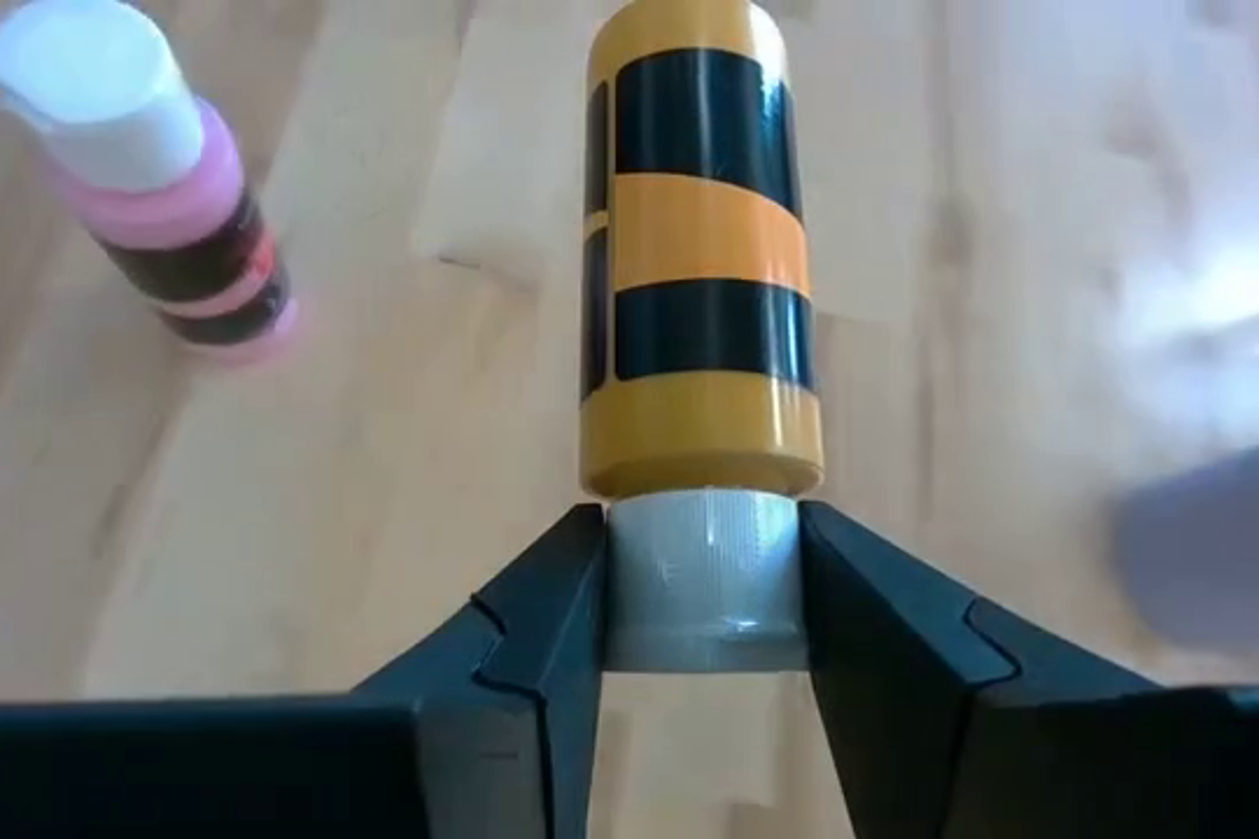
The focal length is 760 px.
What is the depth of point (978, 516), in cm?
24.9
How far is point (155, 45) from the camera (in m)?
0.128
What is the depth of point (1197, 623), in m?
0.238
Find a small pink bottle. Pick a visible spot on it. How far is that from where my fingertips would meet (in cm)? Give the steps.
Where the fingertips would meet: at (717, 542), depth ≈ 10.9 cm
Small pink bottle: at (80, 61), depth ≈ 12.3 cm
Forward = object depth − fingertip depth = 12.3 − 10.9 = 1.4 cm
Right of the fingertips ≈ -10.3 cm
Down from the fingertips ≈ -7.7 cm
Distance = √(forward² + right² + down²) = √(1.4² + (-10.3)² + (-7.7)²) = 12.9 cm
